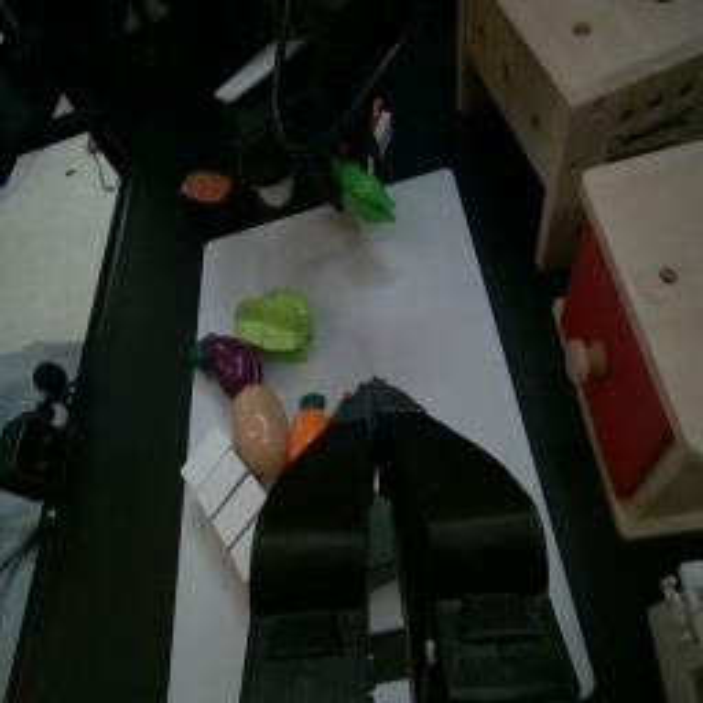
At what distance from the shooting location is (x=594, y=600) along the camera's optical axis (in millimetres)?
268

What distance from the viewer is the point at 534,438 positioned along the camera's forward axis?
32.0 centimetres

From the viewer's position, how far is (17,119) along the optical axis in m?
0.647

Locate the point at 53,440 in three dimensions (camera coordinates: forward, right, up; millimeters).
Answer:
(380, -267, -61)

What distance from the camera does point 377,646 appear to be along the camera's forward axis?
0.277m

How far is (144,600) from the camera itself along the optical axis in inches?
12.84

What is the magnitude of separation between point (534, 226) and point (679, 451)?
9.07 inches

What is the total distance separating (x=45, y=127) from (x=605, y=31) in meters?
0.764

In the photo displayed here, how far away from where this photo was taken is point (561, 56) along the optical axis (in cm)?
29.9

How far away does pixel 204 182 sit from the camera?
19.21 inches

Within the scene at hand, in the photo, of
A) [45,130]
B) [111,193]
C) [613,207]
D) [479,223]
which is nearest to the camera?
[613,207]

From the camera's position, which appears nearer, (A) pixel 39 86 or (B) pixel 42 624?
(B) pixel 42 624

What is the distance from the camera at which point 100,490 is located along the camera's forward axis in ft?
1.238

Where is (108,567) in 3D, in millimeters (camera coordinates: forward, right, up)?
(344, -198, -132)

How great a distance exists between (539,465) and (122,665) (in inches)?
12.65

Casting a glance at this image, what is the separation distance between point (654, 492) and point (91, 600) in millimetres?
399

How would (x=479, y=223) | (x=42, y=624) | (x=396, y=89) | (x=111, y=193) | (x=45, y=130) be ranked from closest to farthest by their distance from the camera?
(x=42, y=624) → (x=479, y=223) → (x=396, y=89) → (x=45, y=130) → (x=111, y=193)

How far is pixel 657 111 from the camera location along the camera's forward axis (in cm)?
29.5

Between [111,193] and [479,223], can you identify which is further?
[111,193]

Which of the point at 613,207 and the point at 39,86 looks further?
the point at 39,86

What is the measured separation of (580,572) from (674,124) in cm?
24.4

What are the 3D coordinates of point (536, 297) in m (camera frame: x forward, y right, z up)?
(0.373, 0.159, 0.033)

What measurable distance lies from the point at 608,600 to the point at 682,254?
0.161m
